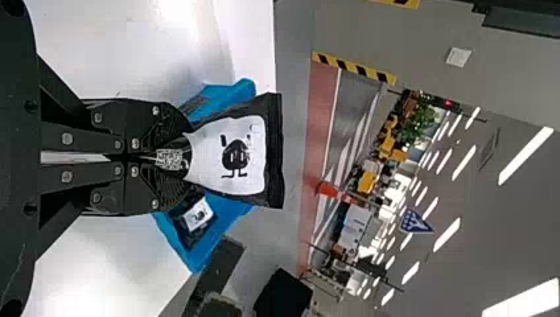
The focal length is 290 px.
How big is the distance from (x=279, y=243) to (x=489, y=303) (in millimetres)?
2678

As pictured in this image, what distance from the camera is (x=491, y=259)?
11.745 ft

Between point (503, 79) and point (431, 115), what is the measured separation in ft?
27.44

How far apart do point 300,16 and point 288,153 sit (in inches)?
58.90

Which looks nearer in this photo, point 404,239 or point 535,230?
point 535,230

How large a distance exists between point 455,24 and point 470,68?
1.117 ft

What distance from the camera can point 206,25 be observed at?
0.42 m

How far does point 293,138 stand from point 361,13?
4.663 ft

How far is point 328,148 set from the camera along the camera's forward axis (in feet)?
15.43

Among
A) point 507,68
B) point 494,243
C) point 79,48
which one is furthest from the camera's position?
point 494,243

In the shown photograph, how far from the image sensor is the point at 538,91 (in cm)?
191.7

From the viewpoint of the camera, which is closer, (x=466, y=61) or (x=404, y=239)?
(x=466, y=61)

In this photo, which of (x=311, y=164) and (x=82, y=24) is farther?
(x=311, y=164)

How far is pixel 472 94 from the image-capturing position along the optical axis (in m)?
2.14

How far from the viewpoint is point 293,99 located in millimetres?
2785

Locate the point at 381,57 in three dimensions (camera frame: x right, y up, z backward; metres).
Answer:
(0.827, 0.823, -2.339)

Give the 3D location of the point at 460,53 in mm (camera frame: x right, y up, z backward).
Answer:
(1279, 741, -2014)

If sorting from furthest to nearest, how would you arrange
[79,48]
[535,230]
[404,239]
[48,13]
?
[404,239], [535,230], [79,48], [48,13]

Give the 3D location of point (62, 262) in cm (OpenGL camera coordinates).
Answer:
(-28.4, -13.7, -37.0)

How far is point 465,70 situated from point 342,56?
0.95m

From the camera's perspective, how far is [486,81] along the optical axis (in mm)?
2038

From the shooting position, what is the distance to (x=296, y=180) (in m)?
3.90

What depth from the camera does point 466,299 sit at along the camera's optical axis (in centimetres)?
366.5
